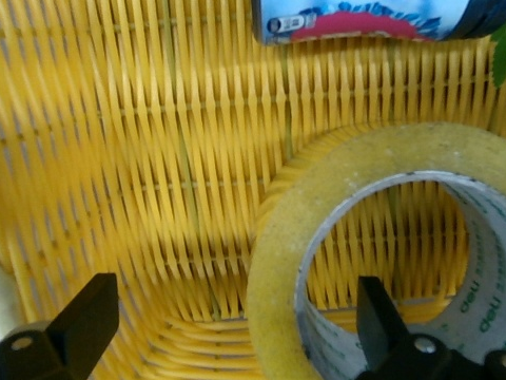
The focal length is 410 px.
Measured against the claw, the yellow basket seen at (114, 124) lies left.
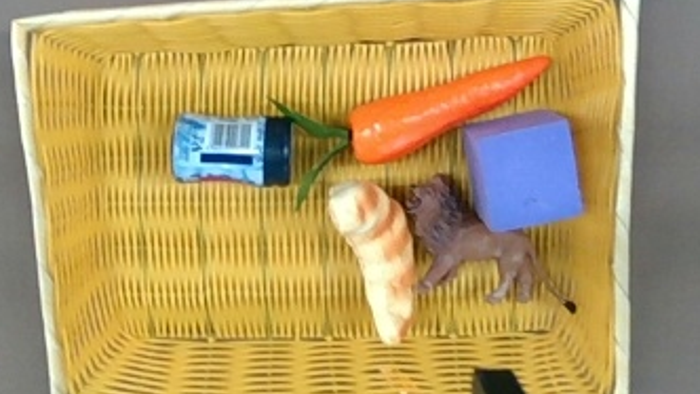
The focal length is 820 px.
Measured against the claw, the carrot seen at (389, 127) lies right.
